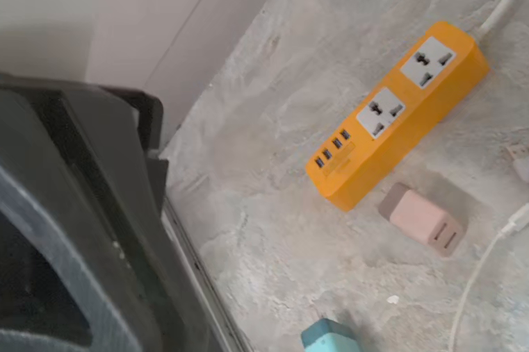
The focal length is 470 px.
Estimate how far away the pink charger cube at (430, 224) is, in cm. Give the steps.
Real span ≈ 6.0 cm
Edge pixels: (384, 196), (458, 242)
Span in pixels = √((458 - 384)² + (242 - 196)²) = 87 px
Distance = focal length · real span / span in pixels = 470 · 6.0 / 87 = 32.4 cm
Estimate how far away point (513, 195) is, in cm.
32.1
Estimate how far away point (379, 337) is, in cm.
35.5
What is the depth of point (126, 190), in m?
0.11
